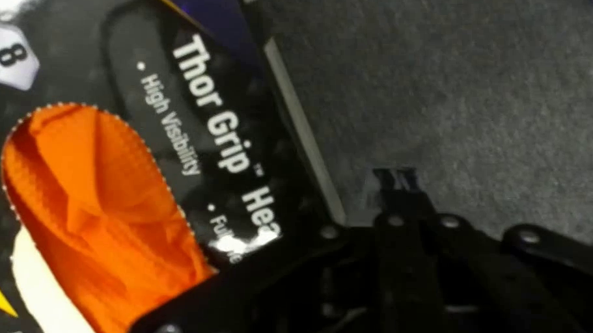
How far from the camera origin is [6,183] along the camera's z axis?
14.3 cm

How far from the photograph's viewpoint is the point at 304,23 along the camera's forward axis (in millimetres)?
183

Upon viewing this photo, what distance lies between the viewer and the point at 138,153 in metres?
0.142

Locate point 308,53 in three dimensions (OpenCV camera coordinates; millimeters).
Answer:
(5, -45, 188)

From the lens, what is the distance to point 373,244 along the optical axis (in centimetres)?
12.4

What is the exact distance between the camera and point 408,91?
0.193 metres

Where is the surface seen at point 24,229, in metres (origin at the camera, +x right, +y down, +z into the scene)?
(-0.082, 0.019, 0.148)

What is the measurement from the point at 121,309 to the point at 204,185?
5.1 centimetres

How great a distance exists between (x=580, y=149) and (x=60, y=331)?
0.697 feet

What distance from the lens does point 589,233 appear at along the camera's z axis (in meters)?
0.215

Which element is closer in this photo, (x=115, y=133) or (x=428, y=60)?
(x=115, y=133)

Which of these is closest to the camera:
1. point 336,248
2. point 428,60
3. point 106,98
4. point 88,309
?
point 336,248

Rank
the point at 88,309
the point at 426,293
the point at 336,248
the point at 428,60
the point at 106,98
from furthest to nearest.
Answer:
1. the point at 428,60
2. the point at 88,309
3. the point at 106,98
4. the point at 336,248
5. the point at 426,293

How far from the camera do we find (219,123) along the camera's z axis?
141mm

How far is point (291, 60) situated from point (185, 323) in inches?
4.86

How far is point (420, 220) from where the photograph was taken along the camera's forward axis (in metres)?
0.129

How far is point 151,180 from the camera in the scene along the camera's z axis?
0.474 feet

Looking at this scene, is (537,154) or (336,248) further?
(537,154)

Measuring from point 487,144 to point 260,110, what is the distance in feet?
0.363

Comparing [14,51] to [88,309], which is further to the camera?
[88,309]

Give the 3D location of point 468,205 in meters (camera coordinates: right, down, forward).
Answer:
(0.077, 0.017, 0.211)

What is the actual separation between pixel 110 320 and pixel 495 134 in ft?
0.534

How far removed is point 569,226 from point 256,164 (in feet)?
0.510
